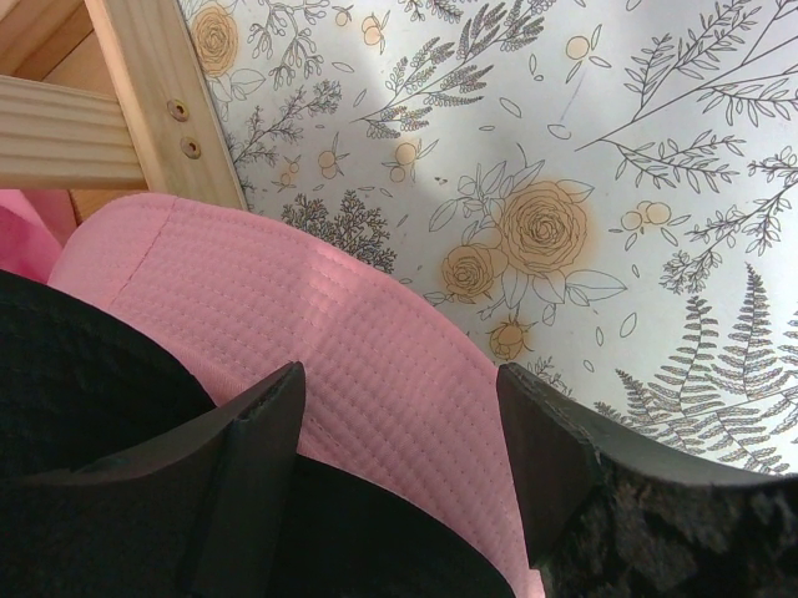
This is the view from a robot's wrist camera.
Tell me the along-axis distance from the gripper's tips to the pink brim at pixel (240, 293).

The along-axis distance from the fingertips to the pink brim at pixel (240, 293) works out to 0.9 inches.

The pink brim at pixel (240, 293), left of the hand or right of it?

Measured against the claw, the pink brim at pixel (240, 293) lies left.

